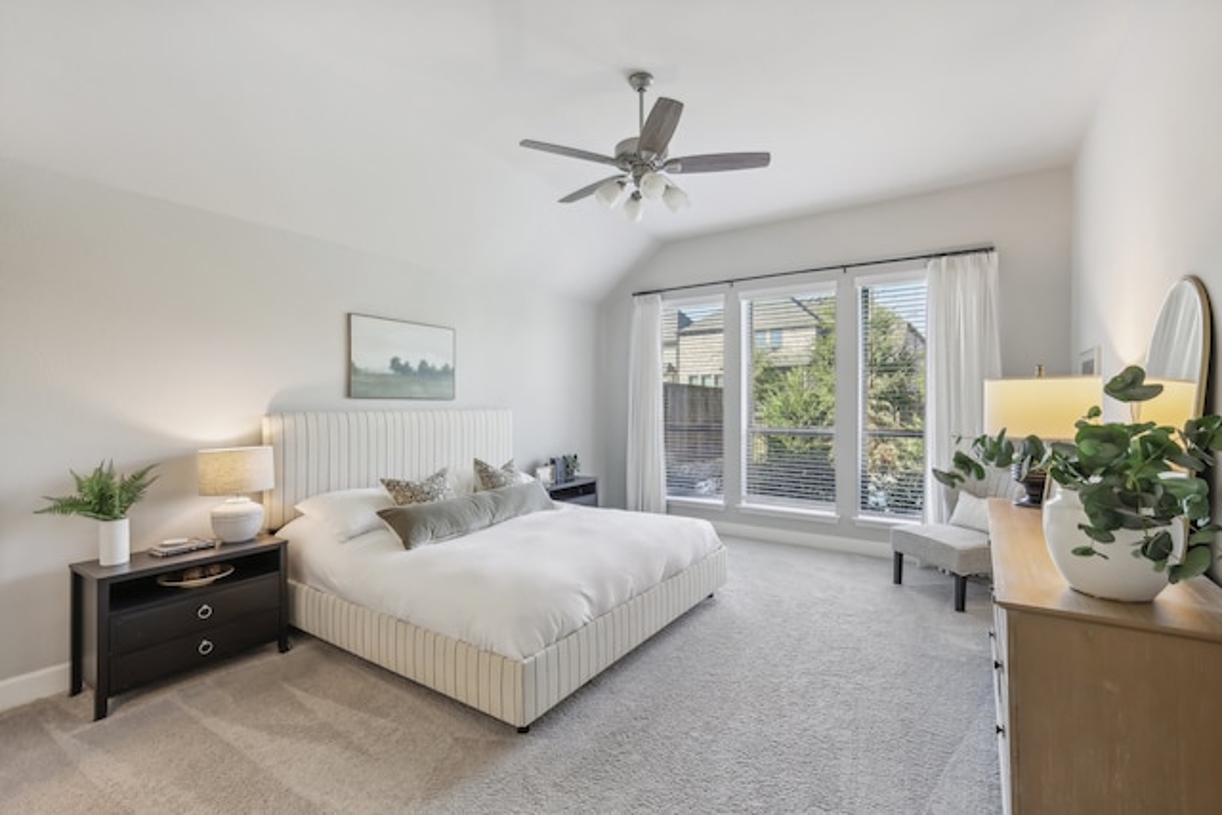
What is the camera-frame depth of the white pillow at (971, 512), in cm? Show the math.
Edges: (950, 517), (989, 530)
True span across the view ≈ 30.8 cm
Span in pixels = √((989 − 950)² + (530 − 517)²) = 41 px
Focal length ≈ 540 px
Depth = focal length × true span ÷ span in pixels = 540 × 30.8 ÷ 41 = 405.7 cm
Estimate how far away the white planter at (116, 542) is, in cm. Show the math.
Edges: (114, 519), (115, 566)
True span across the view ≈ 22.2 cm
Span in pixels = √((115 − 114)² + (566 − 519)²) = 47 px
Depth = focal length × true span ÷ span in pixels = 540 × 22.2 ÷ 47 = 255.1 cm
